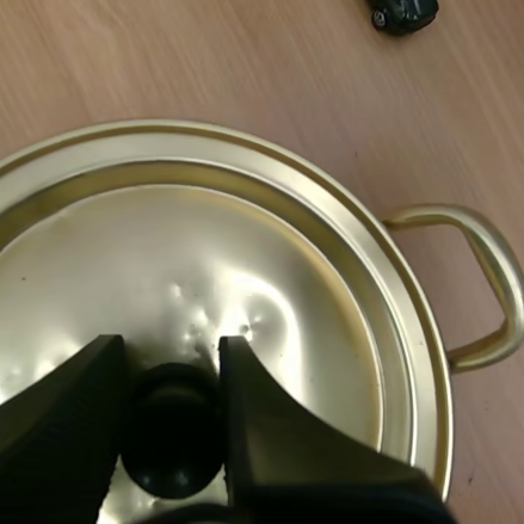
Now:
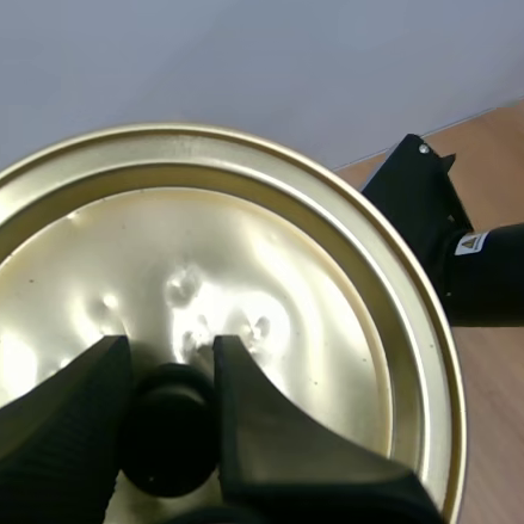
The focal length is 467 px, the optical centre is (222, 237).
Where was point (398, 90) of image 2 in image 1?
out of view
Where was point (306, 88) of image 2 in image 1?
out of view
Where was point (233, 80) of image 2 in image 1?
out of view
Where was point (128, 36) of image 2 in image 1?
out of view
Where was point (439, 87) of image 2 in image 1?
out of view
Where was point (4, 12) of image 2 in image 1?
out of view
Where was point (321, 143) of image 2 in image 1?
out of view
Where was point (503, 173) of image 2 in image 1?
out of view
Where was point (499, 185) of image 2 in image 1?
out of view
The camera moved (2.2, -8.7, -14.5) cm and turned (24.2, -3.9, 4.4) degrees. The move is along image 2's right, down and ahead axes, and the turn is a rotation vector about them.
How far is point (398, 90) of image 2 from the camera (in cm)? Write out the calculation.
Match in image 1: out of view, so can't triangulate
Depth ≈ 42.5 cm
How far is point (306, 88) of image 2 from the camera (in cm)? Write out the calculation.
Match in image 1: out of view, so can't triangulate
Depth ≈ 35.6 cm
